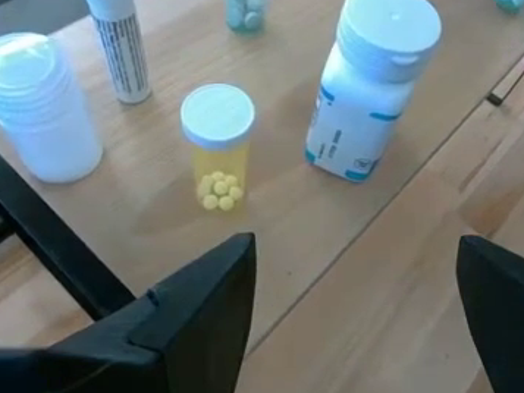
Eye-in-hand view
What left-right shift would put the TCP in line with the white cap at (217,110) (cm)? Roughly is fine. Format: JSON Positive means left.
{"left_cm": 5}
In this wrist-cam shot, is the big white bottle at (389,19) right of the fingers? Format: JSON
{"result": true}
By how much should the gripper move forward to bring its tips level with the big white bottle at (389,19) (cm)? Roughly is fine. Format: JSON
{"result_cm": 9}
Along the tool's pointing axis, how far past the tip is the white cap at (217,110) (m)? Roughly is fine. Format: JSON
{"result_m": 0.07}
